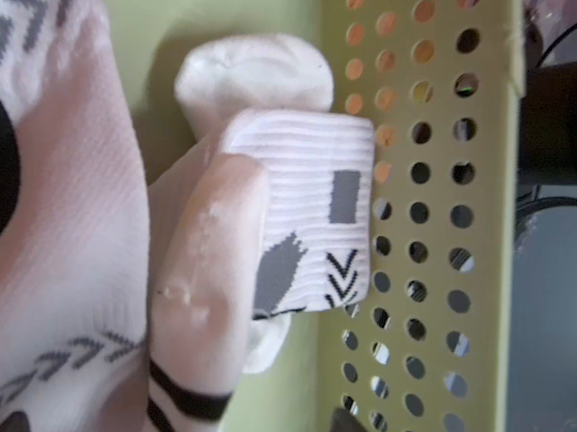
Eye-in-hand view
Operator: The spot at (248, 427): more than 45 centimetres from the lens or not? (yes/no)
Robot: No.
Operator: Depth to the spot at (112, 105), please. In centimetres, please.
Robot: 8.0 centimetres, roughly.
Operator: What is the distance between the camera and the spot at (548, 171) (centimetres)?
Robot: 24.4 centimetres from the camera.
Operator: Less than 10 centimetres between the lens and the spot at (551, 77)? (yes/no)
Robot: No.
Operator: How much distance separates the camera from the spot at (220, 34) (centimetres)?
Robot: That's 17.0 centimetres.
